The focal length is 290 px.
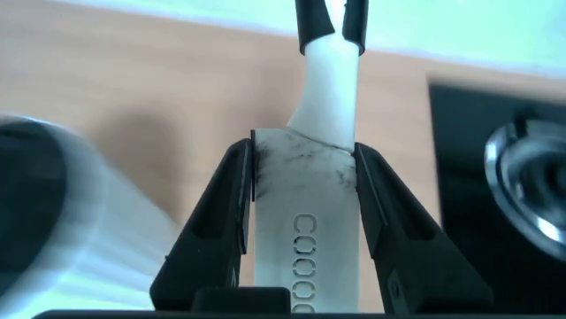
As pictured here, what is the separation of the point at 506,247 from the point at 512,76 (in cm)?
32.3

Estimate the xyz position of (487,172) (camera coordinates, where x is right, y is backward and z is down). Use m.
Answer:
(0.290, -0.404, 0.020)

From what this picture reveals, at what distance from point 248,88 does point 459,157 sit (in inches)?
13.75

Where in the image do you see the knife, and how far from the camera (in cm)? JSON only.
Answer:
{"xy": [305, 231], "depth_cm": 13.4}

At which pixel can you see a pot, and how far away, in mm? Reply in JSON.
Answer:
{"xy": [531, 195], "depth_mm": 374}

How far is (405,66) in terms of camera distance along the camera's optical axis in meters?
0.53

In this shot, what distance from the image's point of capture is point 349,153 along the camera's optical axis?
0.487 ft

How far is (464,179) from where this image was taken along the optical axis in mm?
403

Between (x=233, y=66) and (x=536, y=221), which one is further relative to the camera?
(x=233, y=66)

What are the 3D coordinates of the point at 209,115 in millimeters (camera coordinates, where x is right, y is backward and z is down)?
(-117, -466, -69)

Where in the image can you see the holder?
[52, 231]

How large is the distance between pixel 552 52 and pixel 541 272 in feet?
1.19

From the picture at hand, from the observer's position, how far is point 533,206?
0.37 m

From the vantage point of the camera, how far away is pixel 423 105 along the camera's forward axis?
0.48 metres

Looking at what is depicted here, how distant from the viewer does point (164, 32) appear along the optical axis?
0.58 metres

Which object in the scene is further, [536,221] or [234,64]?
[234,64]

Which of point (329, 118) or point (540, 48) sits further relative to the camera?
point (540, 48)

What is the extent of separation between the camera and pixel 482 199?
0.39 meters

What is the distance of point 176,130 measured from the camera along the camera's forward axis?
44.9 centimetres

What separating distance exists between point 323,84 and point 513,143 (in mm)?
404
